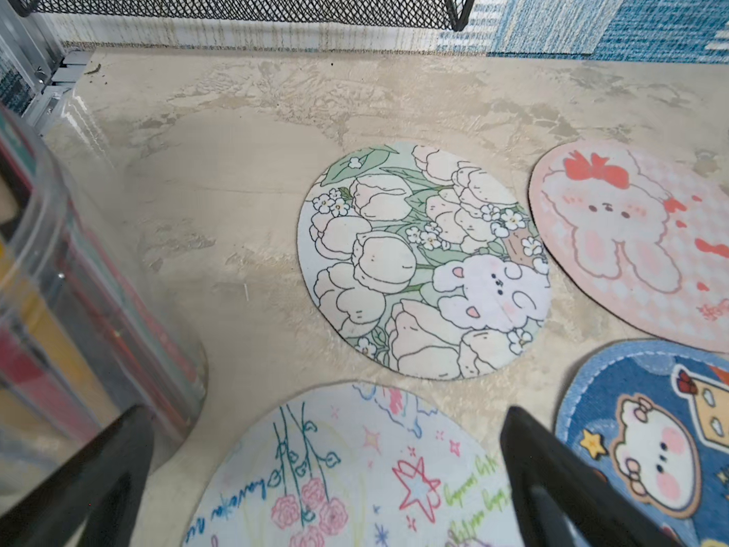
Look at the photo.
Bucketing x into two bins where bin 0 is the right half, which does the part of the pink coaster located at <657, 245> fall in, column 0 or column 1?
column 0
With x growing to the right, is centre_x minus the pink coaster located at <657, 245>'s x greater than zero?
no
